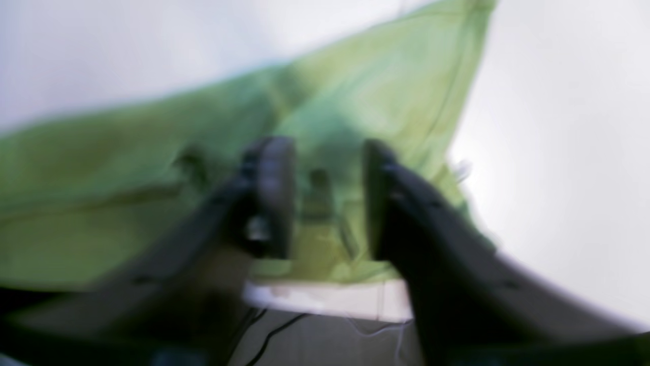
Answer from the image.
Seen from the camera, the spot at (x=610, y=22) lies at a depth of 0.171 metres.
Between the spot at (x=95, y=36) and the spot at (x=339, y=51), the object deeper in the scene is the spot at (x=95, y=36).
From the camera's viewpoint, the farther of the spot at (x=59, y=67) and the spot at (x=637, y=164) is the spot at (x=59, y=67).
In this image, the depth of the spot at (x=475, y=27) is roughly 0.177 metres.
Measured point to point, the spot at (x=95, y=36) and the spot at (x=637, y=164) are 0.412 metres apart.
